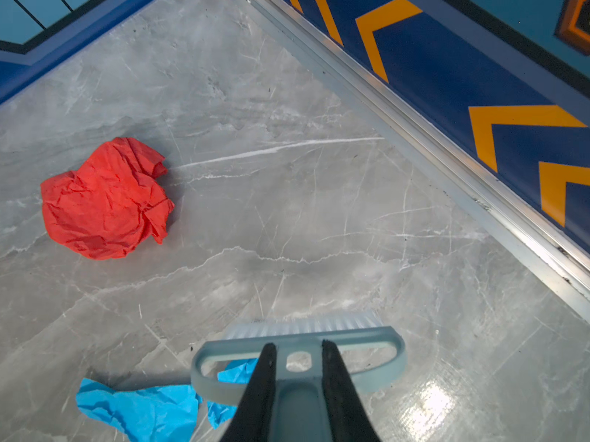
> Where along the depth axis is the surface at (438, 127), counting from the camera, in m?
Roughly 0.302 metres.
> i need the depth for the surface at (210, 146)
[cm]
Close to 26.3 centimetres.
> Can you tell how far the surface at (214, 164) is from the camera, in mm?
It's roughly 258 millimetres from the lens.
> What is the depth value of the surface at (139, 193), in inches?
9.3 inches, roughly.
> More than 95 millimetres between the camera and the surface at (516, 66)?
yes
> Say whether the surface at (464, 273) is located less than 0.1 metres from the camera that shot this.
no
